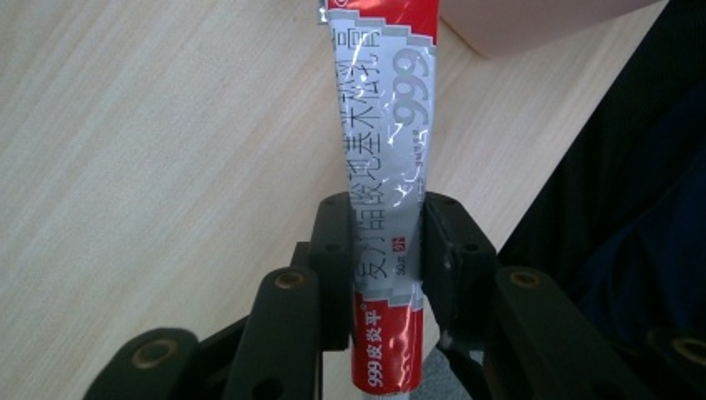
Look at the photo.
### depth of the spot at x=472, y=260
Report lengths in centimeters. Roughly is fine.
Approximately 7 cm.

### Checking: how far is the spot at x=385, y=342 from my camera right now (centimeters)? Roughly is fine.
Approximately 10 cm.

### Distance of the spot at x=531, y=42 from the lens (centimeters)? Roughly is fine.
Approximately 16 cm.

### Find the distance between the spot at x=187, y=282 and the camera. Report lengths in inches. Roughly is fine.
Approximately 7 in.

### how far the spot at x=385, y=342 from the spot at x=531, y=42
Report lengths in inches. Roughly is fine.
Approximately 6 in.

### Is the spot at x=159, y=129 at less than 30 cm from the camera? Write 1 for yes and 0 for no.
1

